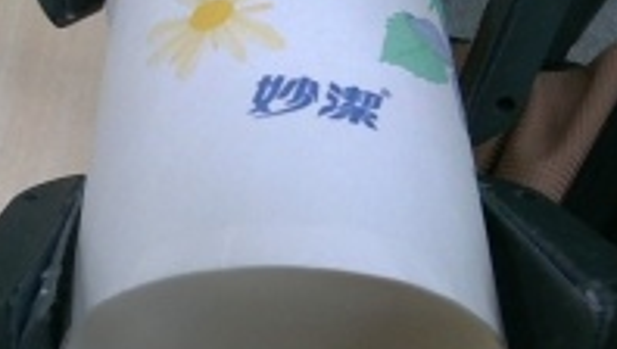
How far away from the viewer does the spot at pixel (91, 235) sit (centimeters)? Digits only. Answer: 7.2
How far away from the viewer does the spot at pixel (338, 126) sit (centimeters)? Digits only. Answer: 7.0
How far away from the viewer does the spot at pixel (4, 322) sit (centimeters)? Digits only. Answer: 6.2
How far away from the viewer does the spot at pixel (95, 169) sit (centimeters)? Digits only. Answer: 7.9
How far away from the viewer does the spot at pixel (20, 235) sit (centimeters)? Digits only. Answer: 7.5
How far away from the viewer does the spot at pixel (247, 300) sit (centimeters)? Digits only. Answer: 6.5
